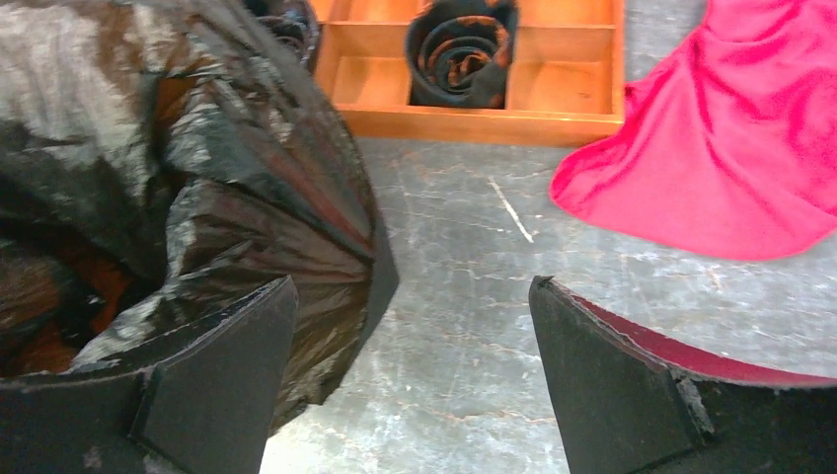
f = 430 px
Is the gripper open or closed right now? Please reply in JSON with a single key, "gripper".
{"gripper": "open"}
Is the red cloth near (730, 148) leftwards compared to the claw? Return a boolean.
False
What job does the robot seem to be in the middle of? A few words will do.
Possibly tidying or sorting items
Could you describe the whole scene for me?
A gripper with two dark jaws is held over a grey, marbled surface with some pale scuffs. A crumpled, shiny black plastic bag fills the left side, and a bright pink-red cloth lies on the right. At the top is an orange-brown tray with compartments, one of which holds a dark rolled-up item.
